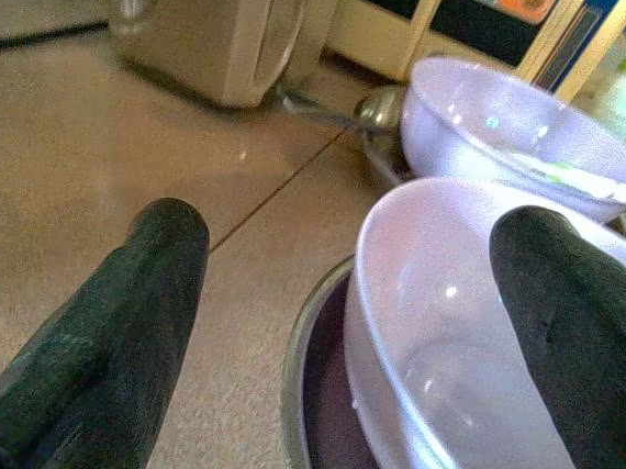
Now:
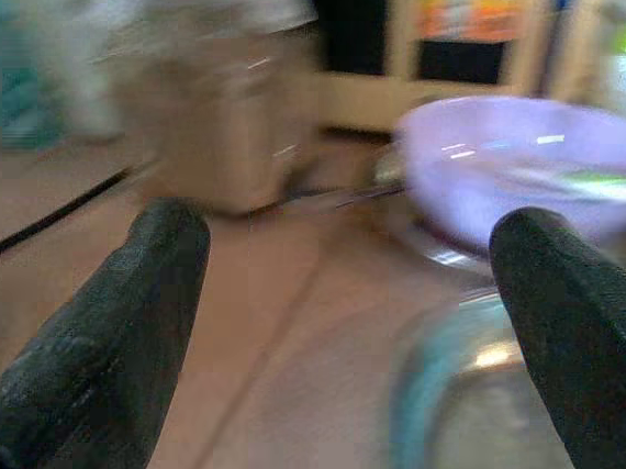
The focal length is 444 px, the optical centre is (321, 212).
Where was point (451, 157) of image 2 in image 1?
[448, 116]
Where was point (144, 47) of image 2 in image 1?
out of view
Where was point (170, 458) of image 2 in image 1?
hidden
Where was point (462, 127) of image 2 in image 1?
[466, 92]
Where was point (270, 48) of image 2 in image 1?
out of view
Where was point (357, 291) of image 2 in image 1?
[322, 215]
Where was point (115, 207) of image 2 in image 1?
[86, 55]
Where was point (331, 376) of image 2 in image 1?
[281, 284]
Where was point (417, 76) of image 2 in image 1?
[437, 27]
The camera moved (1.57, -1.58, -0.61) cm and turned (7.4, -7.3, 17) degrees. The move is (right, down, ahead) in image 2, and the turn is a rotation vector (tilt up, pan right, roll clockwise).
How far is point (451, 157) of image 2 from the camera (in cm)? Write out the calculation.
Match in image 1: (448, 116)
Lens distortion: small
Corrected for the turn = (448, 116) rotated by (-7.4, 7.3, -17) degrees = (481, 130)
Disparity in x = 481 - 451 = 30 px
Pixels from centre = 481 - 321 = 160 px
Depth = (focal length · move right - pixels from centre · move ahead) / disparity = (444 · 1.57 - 160 · (-0.61)) / 30 = (697.08 - (-97.6)) / 30 = 794.68 / 30 = 26.5 cm
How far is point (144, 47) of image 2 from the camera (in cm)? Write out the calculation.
Match in image 1: out of view, so can't triangulate
Depth by eye ≈ 23.9 cm
